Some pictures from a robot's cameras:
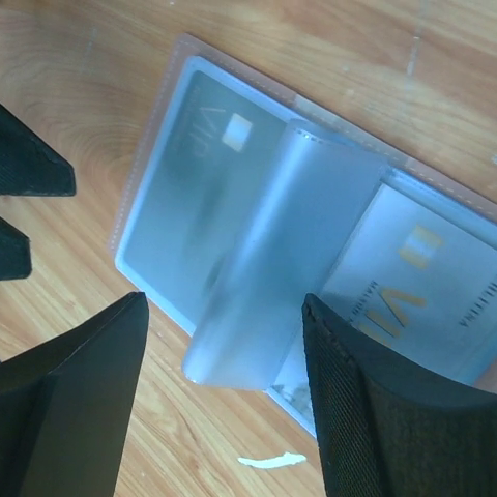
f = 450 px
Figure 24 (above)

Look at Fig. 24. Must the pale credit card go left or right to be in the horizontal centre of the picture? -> left
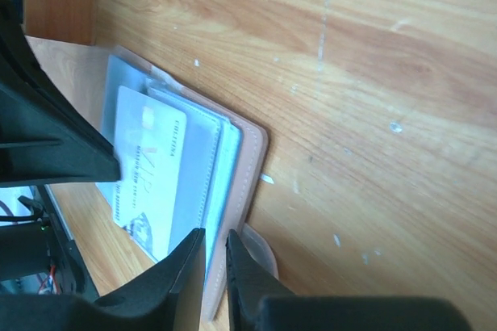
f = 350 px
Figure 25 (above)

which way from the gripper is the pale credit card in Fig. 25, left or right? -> left
